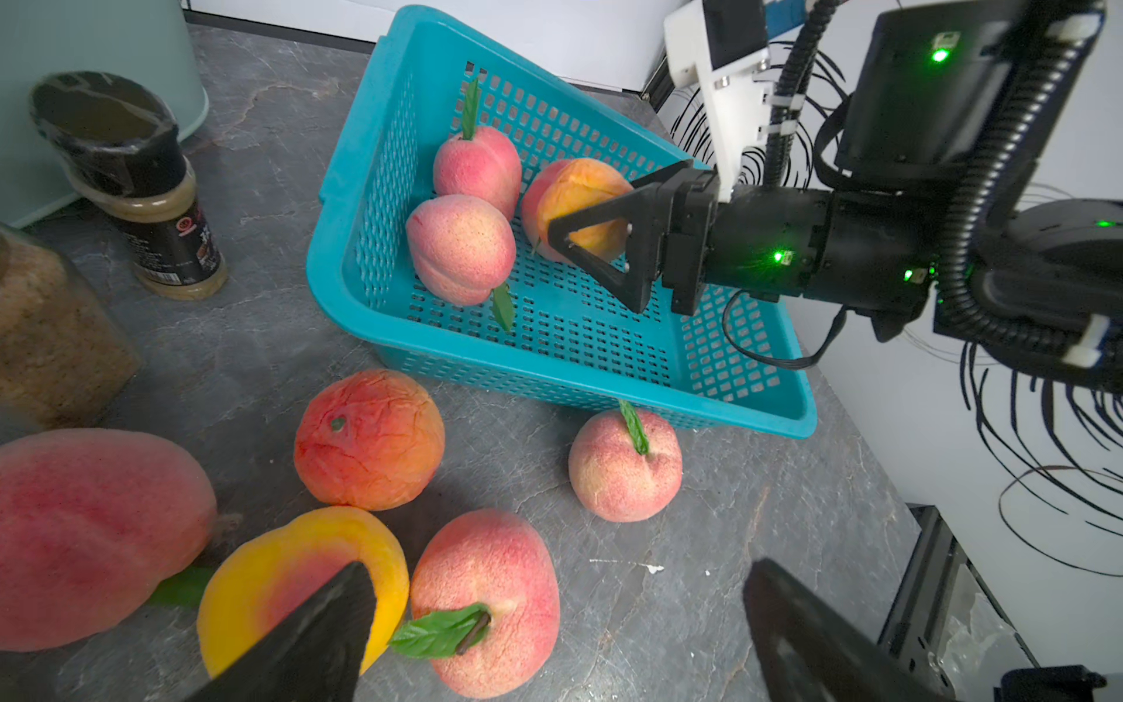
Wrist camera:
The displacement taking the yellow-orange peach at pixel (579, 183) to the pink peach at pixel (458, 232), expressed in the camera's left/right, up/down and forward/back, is 3.1 in to the left, 1.2 in down and 0.0 in forward.
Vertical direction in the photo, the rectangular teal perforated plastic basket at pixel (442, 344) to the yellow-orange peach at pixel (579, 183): up.
